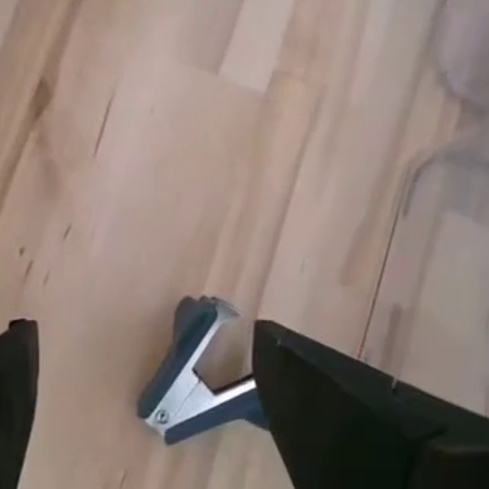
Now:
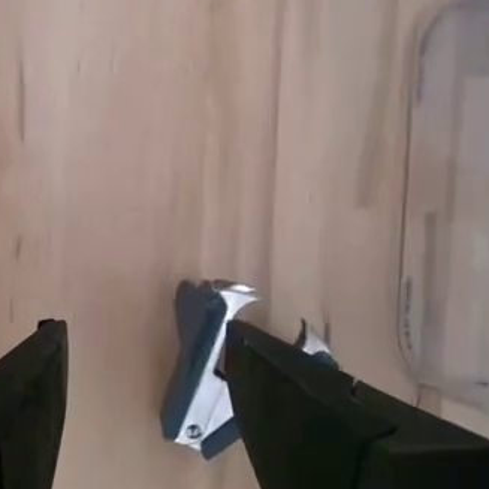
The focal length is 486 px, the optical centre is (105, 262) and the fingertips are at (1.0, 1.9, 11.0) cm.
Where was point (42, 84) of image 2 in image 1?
[122, 117]
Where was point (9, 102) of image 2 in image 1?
[95, 122]
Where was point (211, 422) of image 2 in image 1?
[179, 413]
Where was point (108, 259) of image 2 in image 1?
[133, 264]
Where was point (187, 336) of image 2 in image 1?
[176, 340]
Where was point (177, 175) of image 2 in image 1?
[204, 216]
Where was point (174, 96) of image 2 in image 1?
[217, 156]
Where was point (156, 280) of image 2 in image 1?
[166, 292]
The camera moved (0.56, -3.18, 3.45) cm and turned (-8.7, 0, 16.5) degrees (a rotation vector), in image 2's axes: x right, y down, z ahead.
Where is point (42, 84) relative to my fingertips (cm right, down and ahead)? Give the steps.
Same point in image 1: (122, 117)
Lens distortion: small
With the camera's turn undone = (122, 117) rotated by (8.7, 0, -16.5) degrees = (68, 34)
Disparity in y = 34 − 84 = -50 px
Pixels from centre = 34 − 262 = -228 px
Depth = (focal length × move down − pixels from centre × move ahead) ÷ disparity = (486 × (-3.18) − (-228) × 3.45) ÷ (-50) = (-1545.48 − (-786.6)) ÷ (-50) = -758.88 ÷ (-50) = 15.2 cm
Right of the camera = (x − centre x) × depth ÷ focal length = (42 − 105) × 15.2 ÷ 486 = -2.0 cm
Down from the camera = (y − centre y) × depth ÷ focal length = (84 − 262) × 15.2 ÷ 486 = -5.6 cm
From the fingertips = (right, down, depth) − fingertips = (-2.0, -5.6, 15.2) − (1.0, 1.9, 11.0) = (-3.0, -7.5, 4.2) cm
Would the fingertips close on that exact spot? no
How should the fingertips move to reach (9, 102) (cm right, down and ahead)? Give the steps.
Same point in image 1: (95, 122)
Lens distortion: small
With the camera's turn undone = (95, 122) rotated by (8.7, 0, -16.5) degrees = (42, 48)
Disparity in y = 48 − 102 = -54 px
Pixels from centre = 48 − 262 = -214 px
Depth = (focal length × move down − pixels from centre × move ahead) ÷ disparity = (486 × (-3.18) − (-214) × 3.45) ÷ (-54) = (-1545.48 − (-738.3)) ÷ (-54) = -807.18 ÷ (-54) = 14.9 cm
Right of the camera = (x − centre x) × depth ÷ focal length = (9 − 105) × 14.9 ÷ 486 = -2.9 cm
Down from the camera = (y − centre y) × depth ÷ focal length = (102 − 262) × 14.9 ÷ 486 = -4.9 cm
From the fingertips = (right, down, depth) − fingertips = (-2.9, -4.9, 14.9) − (1.0, 1.9, 11.0) = (-3.9, -6.8, 3.9) cm
Would the fingertips close on that exact spot? no
